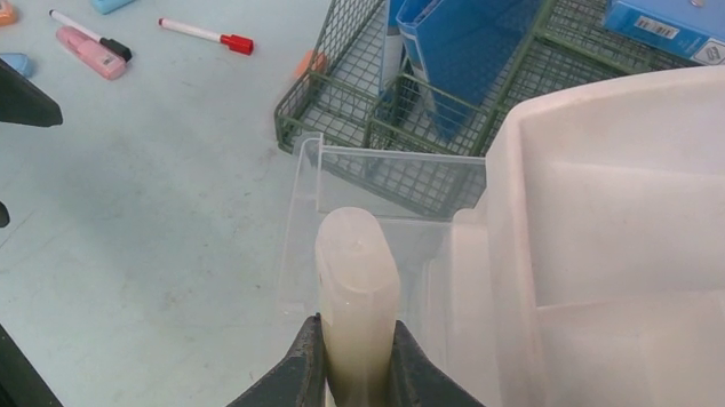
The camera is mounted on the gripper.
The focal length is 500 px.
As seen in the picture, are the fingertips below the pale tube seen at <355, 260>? yes
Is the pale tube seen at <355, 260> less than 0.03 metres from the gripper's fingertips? no
